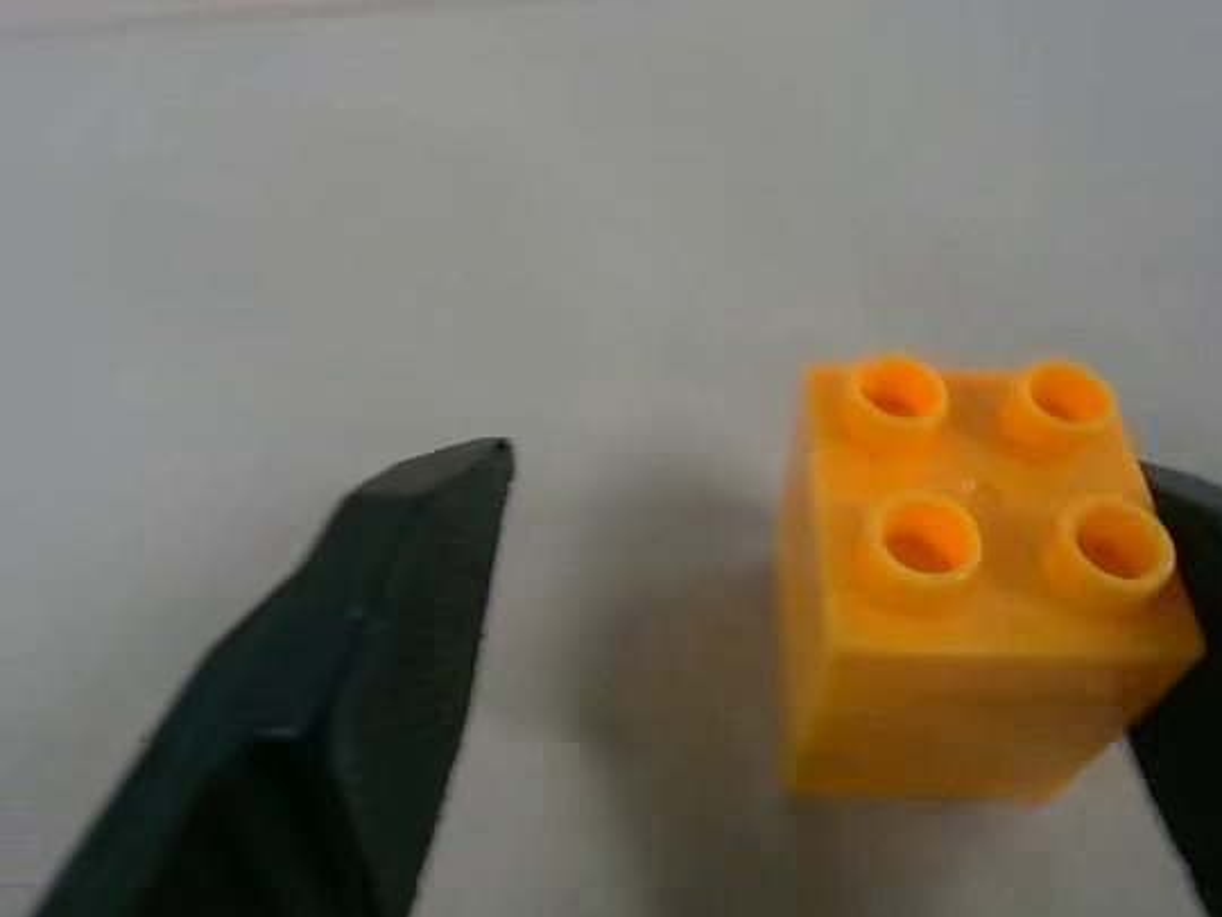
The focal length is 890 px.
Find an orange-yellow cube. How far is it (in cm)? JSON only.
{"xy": [978, 571], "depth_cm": 7.8}
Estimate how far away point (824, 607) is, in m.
0.078
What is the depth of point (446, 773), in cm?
7.5
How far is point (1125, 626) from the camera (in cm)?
7.5
